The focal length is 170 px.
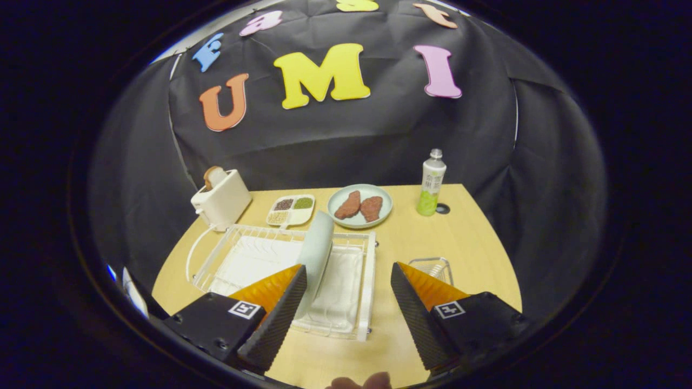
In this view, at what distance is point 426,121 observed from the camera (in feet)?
1.863

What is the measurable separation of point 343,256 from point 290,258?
12.8 cm

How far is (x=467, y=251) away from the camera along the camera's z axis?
13.10 inches

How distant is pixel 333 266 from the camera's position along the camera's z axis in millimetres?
351

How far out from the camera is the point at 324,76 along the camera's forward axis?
1.603 ft

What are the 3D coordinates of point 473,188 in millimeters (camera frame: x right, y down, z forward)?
(628, -57, 728)

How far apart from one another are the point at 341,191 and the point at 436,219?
1.082 feet

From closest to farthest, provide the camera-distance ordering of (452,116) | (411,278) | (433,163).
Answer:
(411,278), (433,163), (452,116)

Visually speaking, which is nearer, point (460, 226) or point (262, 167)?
point (460, 226)

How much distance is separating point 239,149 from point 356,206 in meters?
0.634

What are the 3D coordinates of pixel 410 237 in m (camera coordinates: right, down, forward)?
(0.148, 0.113, 0.409)

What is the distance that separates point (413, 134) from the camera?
0.610 metres

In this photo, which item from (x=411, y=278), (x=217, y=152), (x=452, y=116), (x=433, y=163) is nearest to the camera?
(x=411, y=278)

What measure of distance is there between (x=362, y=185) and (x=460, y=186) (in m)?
0.399

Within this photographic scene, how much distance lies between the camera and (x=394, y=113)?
56.5 cm

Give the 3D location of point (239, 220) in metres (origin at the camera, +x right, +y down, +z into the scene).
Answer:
(-0.406, 0.093, 0.538)

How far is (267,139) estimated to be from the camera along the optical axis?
64.7cm

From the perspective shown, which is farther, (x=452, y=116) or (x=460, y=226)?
(x=452, y=116)

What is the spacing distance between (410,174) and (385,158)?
13.9 centimetres

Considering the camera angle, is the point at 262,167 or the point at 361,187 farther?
the point at 262,167

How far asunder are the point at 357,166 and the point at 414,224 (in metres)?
0.381

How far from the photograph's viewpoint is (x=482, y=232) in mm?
373

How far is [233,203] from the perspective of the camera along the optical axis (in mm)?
518
